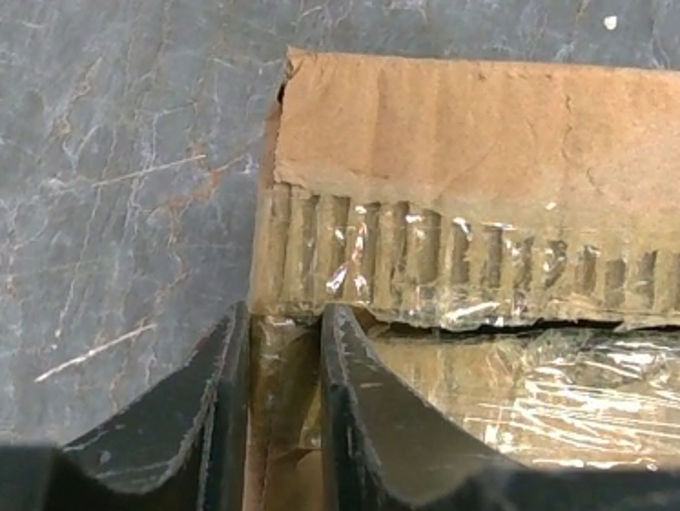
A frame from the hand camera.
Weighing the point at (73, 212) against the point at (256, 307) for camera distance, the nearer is the point at (256, 307).
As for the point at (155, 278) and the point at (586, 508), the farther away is the point at (155, 278).
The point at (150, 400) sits 0.094 m from the camera.
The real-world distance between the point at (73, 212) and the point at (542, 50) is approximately 0.252 m.
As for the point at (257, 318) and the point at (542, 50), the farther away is the point at (542, 50).
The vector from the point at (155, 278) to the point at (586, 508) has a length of 0.341 m.
